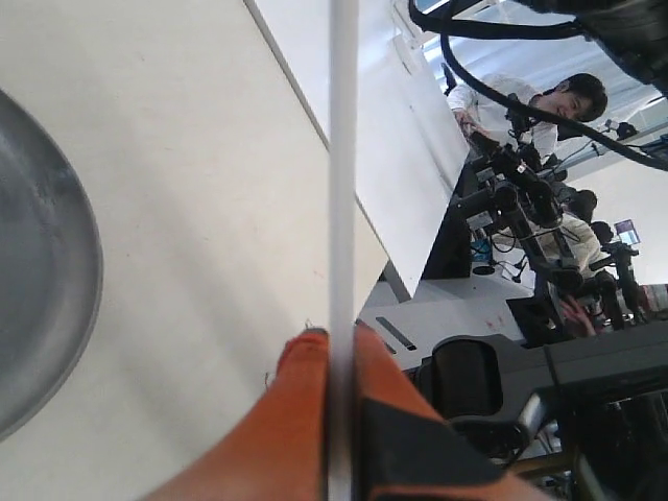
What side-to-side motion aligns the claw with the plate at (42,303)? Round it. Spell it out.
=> left eighteen centimetres
